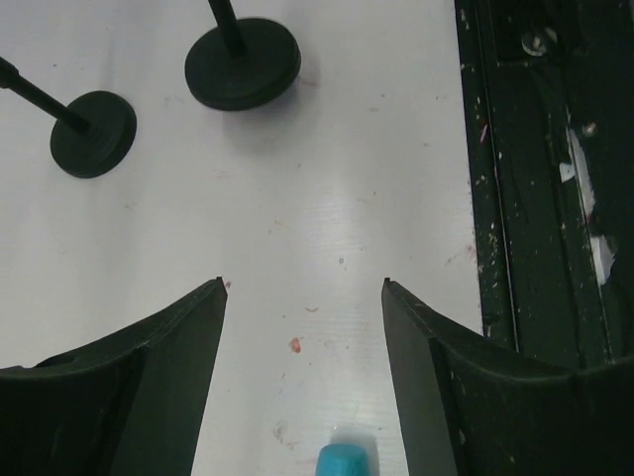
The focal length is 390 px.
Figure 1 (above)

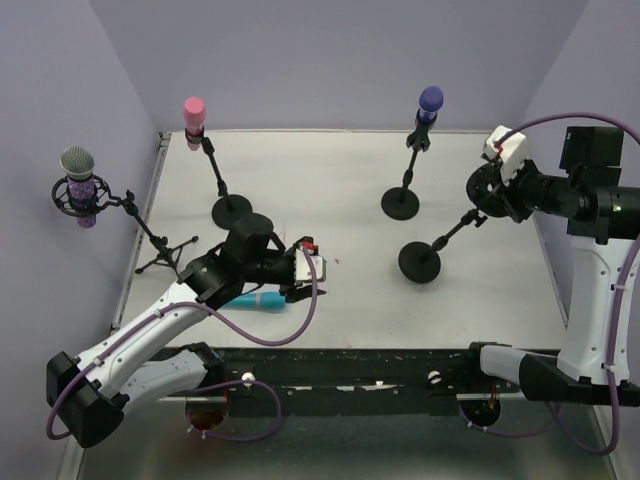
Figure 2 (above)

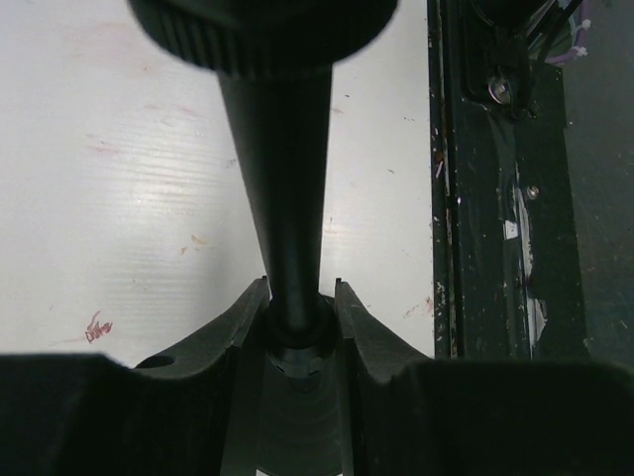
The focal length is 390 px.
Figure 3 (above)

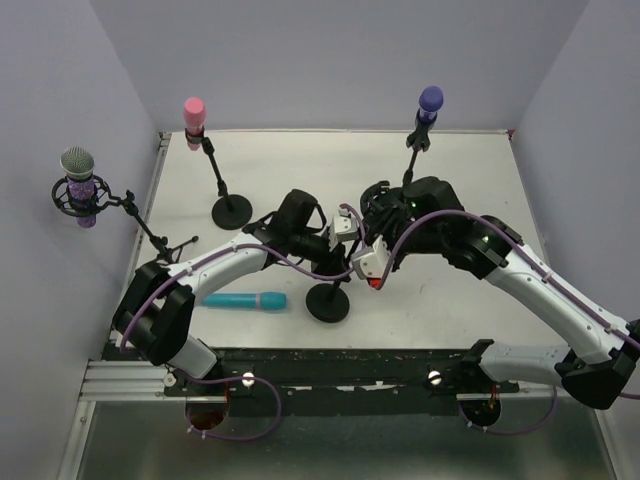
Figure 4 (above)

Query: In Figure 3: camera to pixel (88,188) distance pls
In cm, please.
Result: 24.8 cm
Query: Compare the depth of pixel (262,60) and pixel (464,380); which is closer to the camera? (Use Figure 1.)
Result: pixel (464,380)
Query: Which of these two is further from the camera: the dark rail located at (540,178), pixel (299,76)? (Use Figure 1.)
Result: pixel (299,76)
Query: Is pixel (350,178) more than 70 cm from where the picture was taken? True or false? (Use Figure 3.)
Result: false
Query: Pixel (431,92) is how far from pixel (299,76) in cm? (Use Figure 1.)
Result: 14.1 cm
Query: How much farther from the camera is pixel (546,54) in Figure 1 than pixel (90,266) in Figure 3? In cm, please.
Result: 11.8 cm
